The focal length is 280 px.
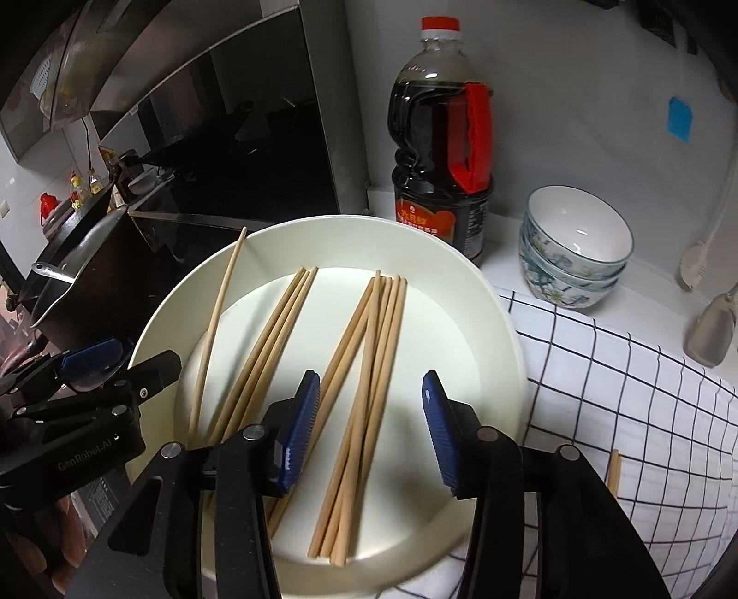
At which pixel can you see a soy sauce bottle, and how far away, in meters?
[443,152], 0.201 meters

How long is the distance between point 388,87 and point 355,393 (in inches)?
12.63

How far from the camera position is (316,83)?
20.2 cm

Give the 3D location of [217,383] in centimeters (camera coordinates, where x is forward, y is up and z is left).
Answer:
(21.6, -6.0, 13.3)

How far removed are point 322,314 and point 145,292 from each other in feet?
0.67

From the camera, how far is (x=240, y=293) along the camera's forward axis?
27.0 centimetres

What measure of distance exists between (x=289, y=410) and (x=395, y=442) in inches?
4.46

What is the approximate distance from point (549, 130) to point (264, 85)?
0.30 m

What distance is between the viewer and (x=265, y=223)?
1.296 ft

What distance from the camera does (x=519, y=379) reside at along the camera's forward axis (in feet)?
0.44

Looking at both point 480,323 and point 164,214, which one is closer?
point 480,323

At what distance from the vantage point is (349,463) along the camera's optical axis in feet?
0.54

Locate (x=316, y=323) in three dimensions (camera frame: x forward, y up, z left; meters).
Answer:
(0.244, -0.008, 0.048)

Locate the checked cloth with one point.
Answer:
(622, 401)

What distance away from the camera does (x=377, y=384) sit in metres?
0.20

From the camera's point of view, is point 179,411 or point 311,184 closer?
point 179,411

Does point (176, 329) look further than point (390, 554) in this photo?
Yes

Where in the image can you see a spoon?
(712, 327)

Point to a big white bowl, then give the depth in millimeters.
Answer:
(498,322), 166 millimeters

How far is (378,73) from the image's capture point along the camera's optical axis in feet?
0.77

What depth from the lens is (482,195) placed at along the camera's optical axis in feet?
0.72
